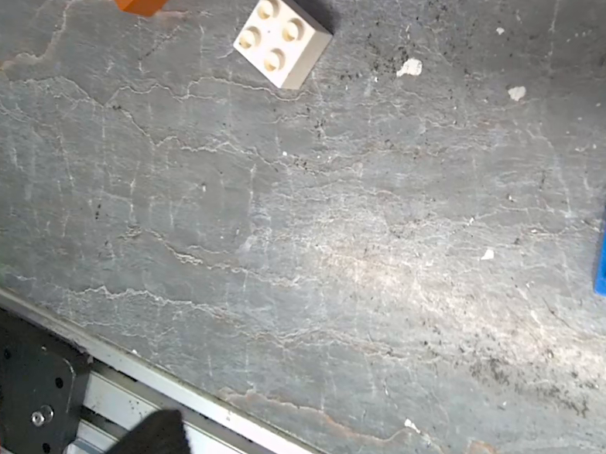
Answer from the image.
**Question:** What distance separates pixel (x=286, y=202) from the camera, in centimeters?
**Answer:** 28.0cm

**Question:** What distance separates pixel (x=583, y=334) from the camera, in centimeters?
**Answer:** 21.9cm

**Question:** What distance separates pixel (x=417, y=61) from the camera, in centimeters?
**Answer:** 23.4cm

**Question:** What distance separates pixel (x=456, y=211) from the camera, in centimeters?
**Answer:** 23.8cm

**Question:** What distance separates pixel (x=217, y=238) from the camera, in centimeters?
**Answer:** 30.5cm

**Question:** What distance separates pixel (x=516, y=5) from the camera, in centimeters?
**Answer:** 20.7cm

